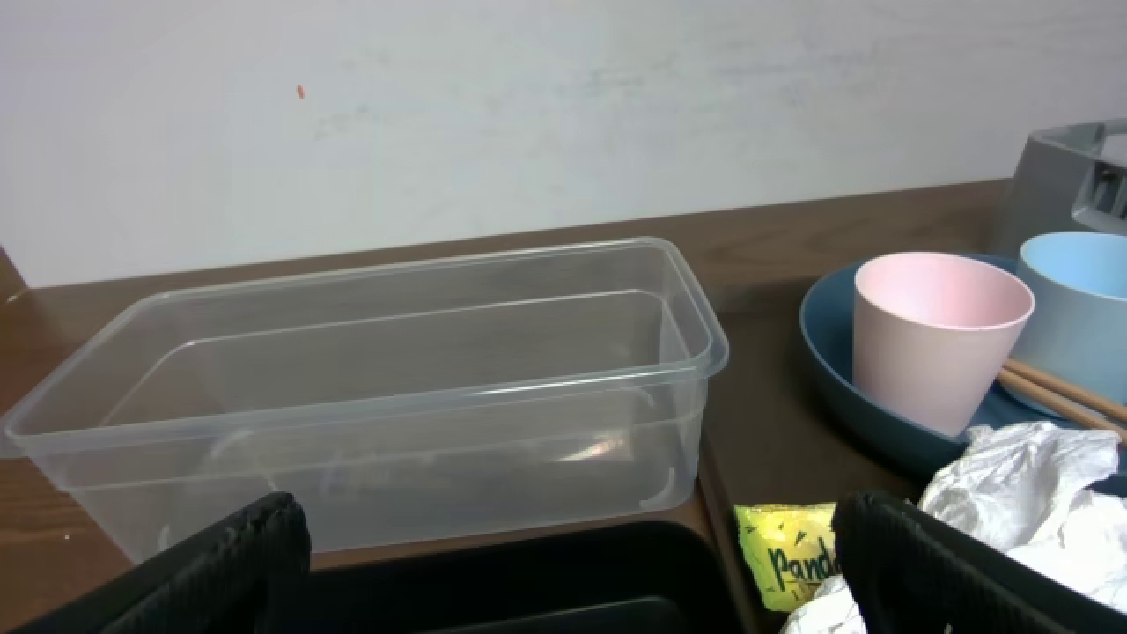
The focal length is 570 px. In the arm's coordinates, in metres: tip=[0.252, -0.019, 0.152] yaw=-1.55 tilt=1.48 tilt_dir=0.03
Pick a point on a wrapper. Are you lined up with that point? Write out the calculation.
Wrapper: pixel (782, 541)
Going straight down, the gripper lands: below the image
Error right in the image ≈ 0.088 m
Error up in the image ≈ 0.104 m
Image right, in the arm's axes = (cos(yaw), sin(yaw)) = (cos(-1.55), sin(-1.55)) = (0.021, -1.000)
Image up, in the arm's axes = (-sin(yaw), cos(yaw)) = (1.000, 0.021)
Move = error right × image right + error up × image up = 0.088 × (0.021, -1.000) + 0.104 × (1.000, 0.021) = (0.106, -0.086) m
Target = tip + move = (0.252, -0.019) + (0.106, -0.086) = (0.358, -0.105) m
Distance to move = √(0.106² + (-0.086)²) = 0.136 m
Lined up (within 0.02 m)? 0.136 ≥ 0.02, so no
